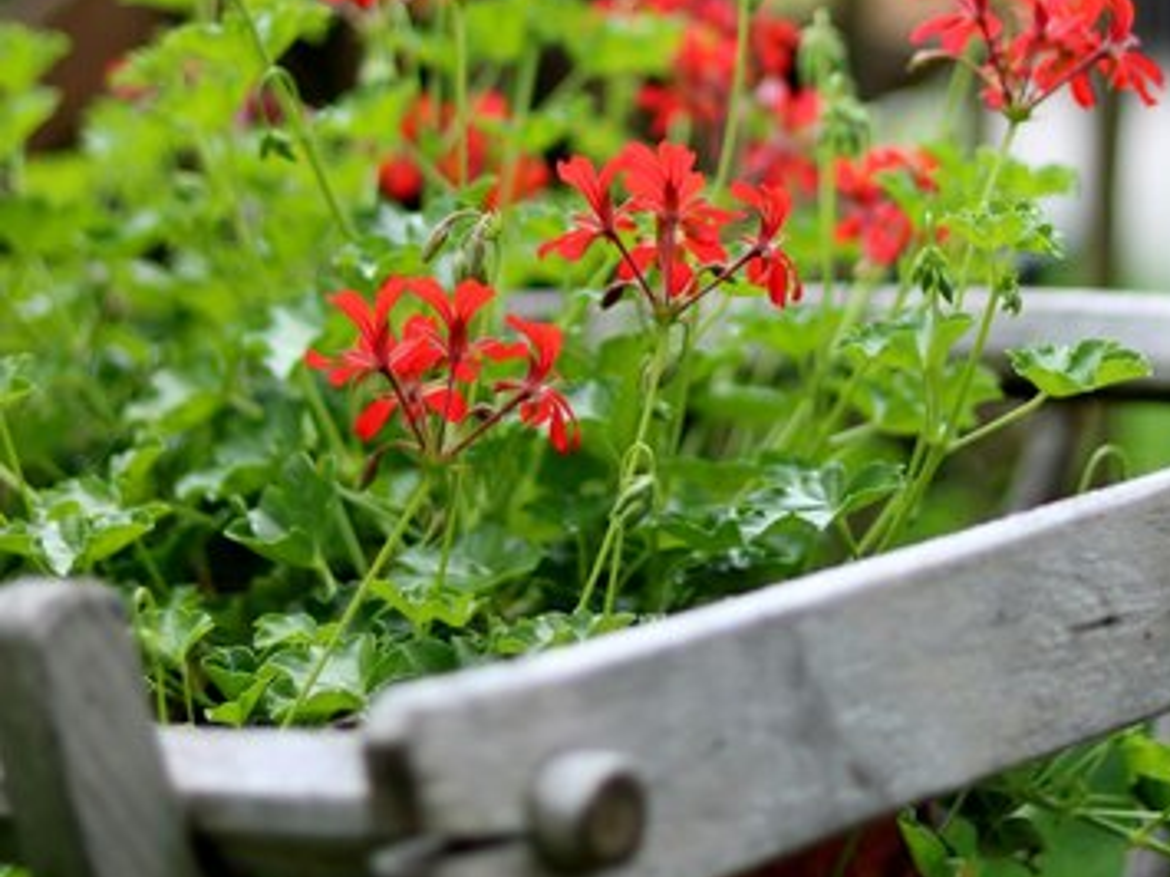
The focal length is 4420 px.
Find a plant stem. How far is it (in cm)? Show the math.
Pixel: (627, 473)
Endpoints: (585, 611), (664, 324)
Apparent size = √((664 − 585)² + (611 − 324)²) = 298 px
Real size ≈ 9.8 cm
Depth = focal length × real size ÷ apparent size = 4420 × 9.8 ÷ 298 = 145.4 cm
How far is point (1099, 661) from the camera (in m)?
1.362
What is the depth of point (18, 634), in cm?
120.5
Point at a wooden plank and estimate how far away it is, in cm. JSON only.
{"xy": [848, 700], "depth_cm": 126.8}
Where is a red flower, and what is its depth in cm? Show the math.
Pixel: (446, 367)
Endpoints: (311, 351), (571, 410)
Apparent size = √((571 − 311)² + (410 − 351)²) = 267 px
Real size ≈ 8.7 cm
Depth = focal length × real size ÷ apparent size = 4420 × 8.7 ÷ 267 = 144.0 cm
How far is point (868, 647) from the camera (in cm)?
127.5
